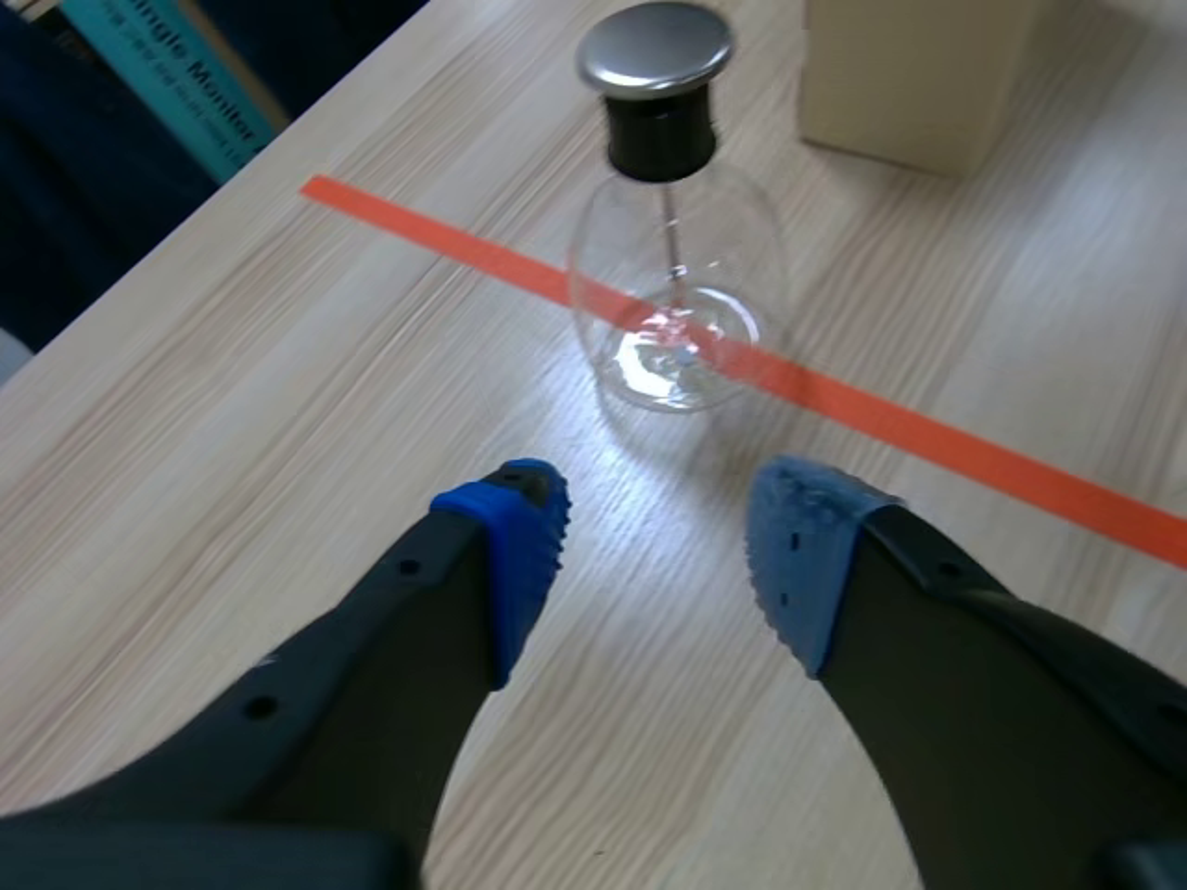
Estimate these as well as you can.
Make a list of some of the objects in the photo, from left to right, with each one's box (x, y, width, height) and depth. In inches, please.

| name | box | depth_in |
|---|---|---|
| teal book | [61, 0, 215, 184] | 19.8 |
| clear glass bottle | [568, 2, 217, 410] | 10.8 |
| cardboard box | [799, 0, 243, 176] | 13.7 |

